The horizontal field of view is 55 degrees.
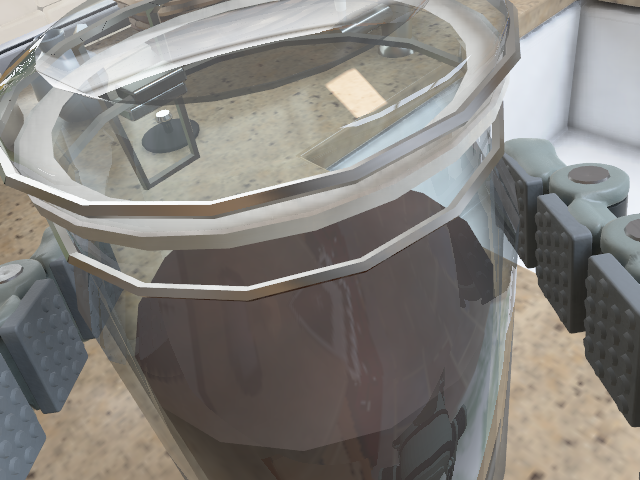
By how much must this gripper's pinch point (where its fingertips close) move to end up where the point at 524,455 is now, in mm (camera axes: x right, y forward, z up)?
(127, 214, -130)

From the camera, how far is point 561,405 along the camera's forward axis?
0.38 meters

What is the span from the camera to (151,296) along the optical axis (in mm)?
95

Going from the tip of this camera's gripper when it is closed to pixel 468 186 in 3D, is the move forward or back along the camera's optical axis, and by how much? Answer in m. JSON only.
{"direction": "back", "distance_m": 0.049}

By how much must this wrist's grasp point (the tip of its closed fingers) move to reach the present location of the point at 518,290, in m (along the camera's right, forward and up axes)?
(0.155, 0.310, -0.040)

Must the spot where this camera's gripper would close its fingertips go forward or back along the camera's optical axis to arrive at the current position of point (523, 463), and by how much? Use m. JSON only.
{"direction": "forward", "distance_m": 0.211}

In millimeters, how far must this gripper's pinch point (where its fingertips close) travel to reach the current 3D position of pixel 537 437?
287

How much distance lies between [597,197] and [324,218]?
0.205 ft

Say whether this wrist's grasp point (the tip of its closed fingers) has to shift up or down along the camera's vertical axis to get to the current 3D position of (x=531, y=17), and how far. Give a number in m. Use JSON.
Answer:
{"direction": "up", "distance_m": 0.303}

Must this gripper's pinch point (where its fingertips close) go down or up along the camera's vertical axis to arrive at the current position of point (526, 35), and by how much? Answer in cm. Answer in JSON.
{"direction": "up", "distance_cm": 28.6}

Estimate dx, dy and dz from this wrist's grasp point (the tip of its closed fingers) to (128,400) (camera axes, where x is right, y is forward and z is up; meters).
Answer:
(-0.134, 0.294, -0.118)

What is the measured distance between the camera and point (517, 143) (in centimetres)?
14.2

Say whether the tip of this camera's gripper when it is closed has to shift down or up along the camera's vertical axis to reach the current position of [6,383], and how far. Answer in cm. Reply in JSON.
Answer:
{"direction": "down", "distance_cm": 2.7}

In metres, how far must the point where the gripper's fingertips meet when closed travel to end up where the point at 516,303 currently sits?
0.34

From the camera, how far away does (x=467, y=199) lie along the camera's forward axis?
0.326 ft

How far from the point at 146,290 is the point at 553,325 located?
39.0 centimetres

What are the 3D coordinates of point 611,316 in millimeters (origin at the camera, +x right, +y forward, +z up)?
(45, 94, -12)

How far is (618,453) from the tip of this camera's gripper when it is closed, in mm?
300

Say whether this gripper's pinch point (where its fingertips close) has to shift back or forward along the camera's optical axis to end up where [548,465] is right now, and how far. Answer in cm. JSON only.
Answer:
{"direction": "forward", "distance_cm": 20.7}

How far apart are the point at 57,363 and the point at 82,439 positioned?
1.114 ft
